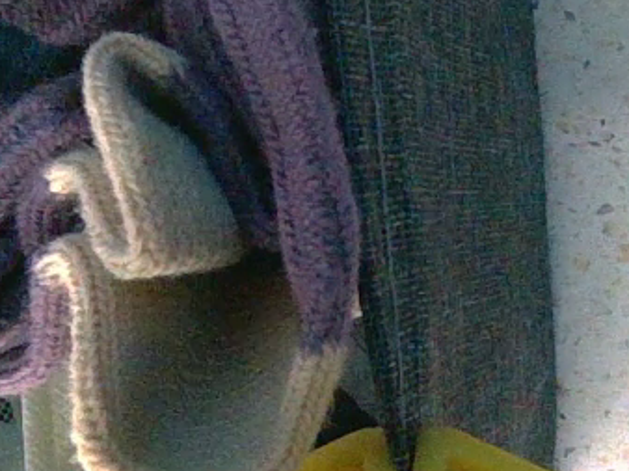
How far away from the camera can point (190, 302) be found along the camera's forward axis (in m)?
0.082

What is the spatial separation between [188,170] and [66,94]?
20 mm

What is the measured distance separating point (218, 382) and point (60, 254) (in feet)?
0.068

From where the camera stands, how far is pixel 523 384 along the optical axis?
134 millimetres

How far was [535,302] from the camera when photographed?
146 millimetres

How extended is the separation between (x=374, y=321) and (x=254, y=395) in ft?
0.048

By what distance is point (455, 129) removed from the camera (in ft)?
0.326

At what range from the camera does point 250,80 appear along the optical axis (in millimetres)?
73

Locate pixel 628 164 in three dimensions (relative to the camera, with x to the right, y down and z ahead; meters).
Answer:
(0.071, -0.016, 0.157)

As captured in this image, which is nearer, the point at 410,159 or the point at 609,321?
the point at 410,159

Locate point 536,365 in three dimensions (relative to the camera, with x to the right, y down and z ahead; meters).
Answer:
(0.045, 0.027, 0.146)

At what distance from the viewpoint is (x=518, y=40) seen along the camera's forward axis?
14.4 cm

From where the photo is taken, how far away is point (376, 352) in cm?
7.9

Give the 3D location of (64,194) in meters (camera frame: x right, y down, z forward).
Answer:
(-0.026, -0.004, 0.081)

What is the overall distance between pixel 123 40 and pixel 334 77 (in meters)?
0.021

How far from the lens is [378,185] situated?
7.8 centimetres

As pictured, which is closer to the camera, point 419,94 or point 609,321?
point 419,94

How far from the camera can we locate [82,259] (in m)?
0.072

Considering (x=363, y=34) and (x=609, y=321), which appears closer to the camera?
(x=363, y=34)

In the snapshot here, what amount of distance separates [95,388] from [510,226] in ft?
0.266

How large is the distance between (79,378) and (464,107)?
6.4 cm
